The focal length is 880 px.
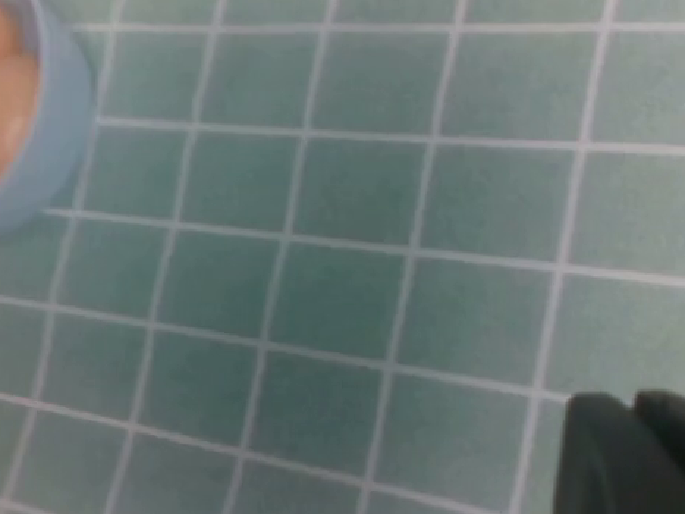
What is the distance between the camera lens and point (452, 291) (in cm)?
29.4

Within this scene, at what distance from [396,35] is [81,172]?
13.8 cm

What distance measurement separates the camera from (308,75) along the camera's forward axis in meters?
0.328

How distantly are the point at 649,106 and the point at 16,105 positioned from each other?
0.219 m

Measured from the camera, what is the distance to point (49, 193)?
13.75 inches

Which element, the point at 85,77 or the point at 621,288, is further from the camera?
the point at 85,77

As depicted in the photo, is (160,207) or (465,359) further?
(160,207)

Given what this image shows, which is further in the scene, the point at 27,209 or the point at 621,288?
the point at 27,209

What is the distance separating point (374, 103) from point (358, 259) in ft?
0.183

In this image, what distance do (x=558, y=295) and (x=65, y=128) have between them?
0.620 ft

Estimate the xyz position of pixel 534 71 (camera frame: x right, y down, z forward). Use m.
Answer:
(0.062, -0.060, 0.297)

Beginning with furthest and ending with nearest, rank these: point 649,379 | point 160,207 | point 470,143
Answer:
point 160,207, point 470,143, point 649,379

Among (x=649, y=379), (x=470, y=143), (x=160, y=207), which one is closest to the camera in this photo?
(x=649, y=379)

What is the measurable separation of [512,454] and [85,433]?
0.163m

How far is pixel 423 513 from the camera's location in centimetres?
28.5

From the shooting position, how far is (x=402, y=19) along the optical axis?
31.9cm

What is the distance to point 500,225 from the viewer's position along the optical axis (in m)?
0.292

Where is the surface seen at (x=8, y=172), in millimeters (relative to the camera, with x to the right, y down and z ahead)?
(-119, -30, 311)

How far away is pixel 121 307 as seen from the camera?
0.341 m

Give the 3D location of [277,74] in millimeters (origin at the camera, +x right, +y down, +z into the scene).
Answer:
(-24, -68, 332)

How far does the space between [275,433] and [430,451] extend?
5.6 cm

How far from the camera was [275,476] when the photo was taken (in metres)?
0.306

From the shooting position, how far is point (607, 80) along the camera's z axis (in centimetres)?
28.8
